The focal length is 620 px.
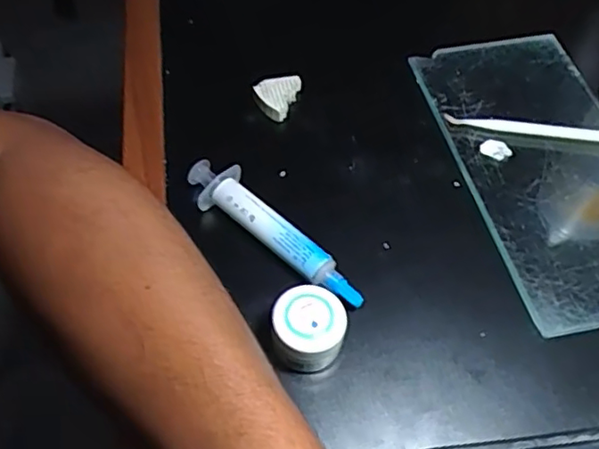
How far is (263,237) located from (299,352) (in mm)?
71

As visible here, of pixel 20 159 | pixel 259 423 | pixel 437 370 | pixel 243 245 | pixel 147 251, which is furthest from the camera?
pixel 243 245

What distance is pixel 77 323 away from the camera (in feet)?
0.780

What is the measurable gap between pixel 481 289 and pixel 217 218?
142mm

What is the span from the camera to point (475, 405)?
29.0 centimetres

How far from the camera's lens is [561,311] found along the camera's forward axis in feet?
1.034

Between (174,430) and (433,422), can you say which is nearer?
(174,430)

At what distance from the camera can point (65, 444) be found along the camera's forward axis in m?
0.949

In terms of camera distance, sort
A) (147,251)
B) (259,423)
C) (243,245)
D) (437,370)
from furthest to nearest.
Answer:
1. (243,245)
2. (437,370)
3. (147,251)
4. (259,423)

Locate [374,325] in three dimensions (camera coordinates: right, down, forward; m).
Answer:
(0.037, 0.050, 0.310)

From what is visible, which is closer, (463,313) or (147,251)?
(147,251)

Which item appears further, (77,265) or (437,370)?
(437,370)

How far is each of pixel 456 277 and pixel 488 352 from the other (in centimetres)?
4.1

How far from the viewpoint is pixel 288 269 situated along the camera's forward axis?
1.056 ft

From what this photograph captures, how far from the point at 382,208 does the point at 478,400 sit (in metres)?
0.108

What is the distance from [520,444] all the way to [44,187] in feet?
0.735

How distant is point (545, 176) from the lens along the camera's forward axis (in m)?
0.359

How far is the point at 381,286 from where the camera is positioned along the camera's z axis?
1.060 ft

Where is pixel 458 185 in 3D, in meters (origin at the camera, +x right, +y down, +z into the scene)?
(0.089, -0.022, 0.356)

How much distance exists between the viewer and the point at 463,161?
0.363 metres

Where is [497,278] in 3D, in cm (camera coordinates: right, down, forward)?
(10.1, 2.7, 32.3)

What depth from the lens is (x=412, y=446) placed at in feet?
0.911

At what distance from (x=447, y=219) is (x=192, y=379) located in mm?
182
